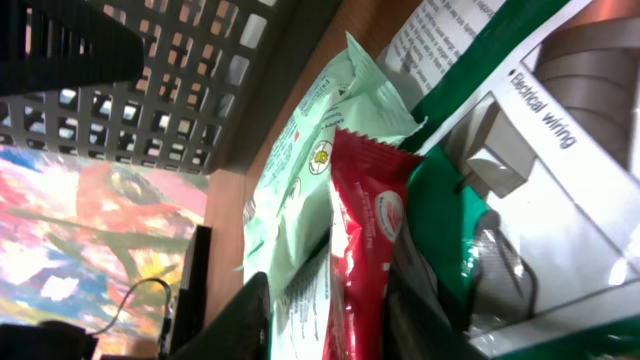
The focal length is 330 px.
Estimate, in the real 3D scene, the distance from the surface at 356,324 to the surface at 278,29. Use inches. 9.4
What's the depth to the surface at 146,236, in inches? 39.8
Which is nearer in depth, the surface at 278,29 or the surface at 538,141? surface at 538,141
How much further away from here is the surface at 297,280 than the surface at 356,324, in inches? 3.1
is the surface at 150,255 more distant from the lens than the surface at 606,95 yes
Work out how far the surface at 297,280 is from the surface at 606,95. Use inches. 5.1
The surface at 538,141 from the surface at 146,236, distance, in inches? 44.1
